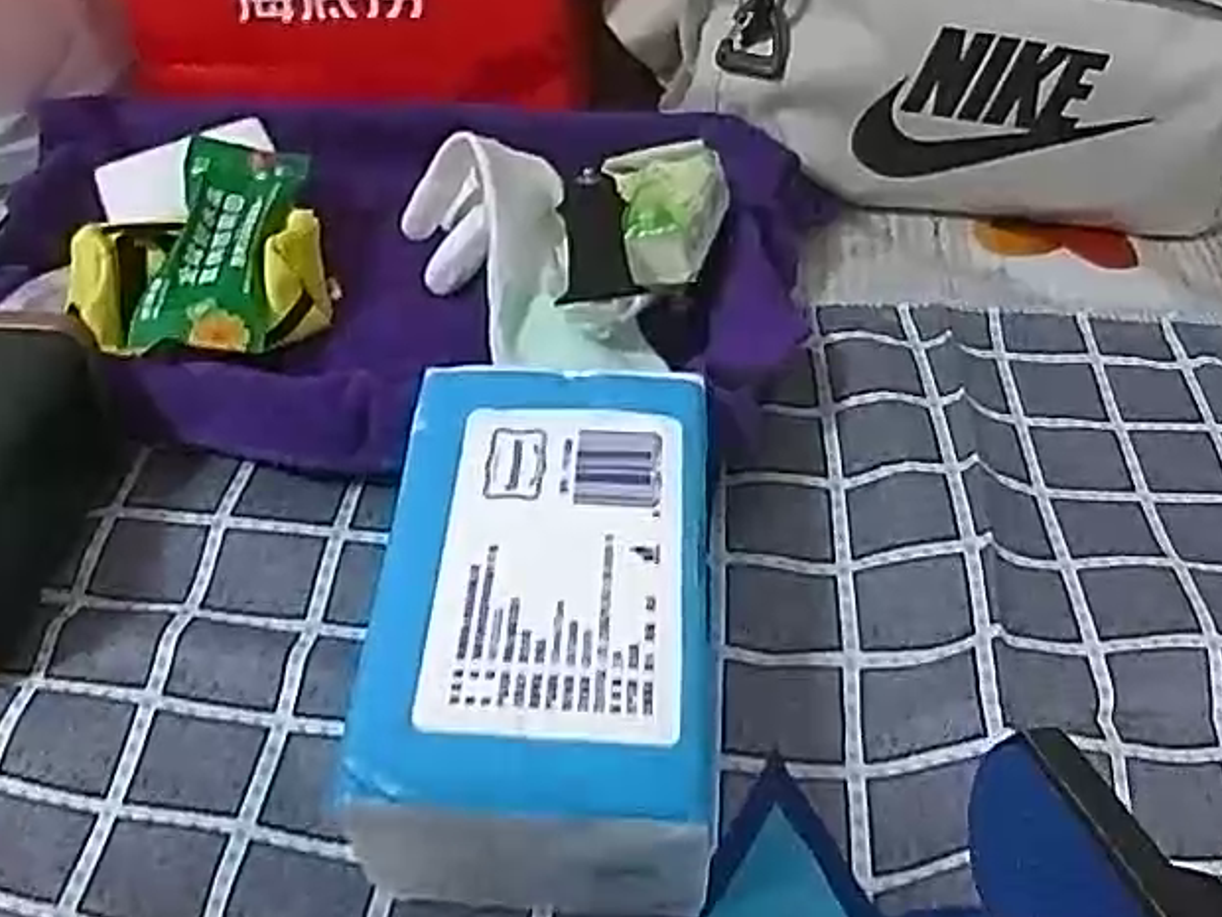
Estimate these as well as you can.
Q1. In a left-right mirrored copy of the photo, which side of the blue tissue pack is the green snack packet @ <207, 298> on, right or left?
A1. right

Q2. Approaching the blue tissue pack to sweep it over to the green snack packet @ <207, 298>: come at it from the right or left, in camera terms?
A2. right

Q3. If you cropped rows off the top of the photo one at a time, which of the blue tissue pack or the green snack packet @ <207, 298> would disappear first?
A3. the green snack packet

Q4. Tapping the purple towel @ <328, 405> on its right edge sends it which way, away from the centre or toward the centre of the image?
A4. away from the centre

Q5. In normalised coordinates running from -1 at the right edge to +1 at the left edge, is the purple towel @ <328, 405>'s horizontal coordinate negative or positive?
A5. positive

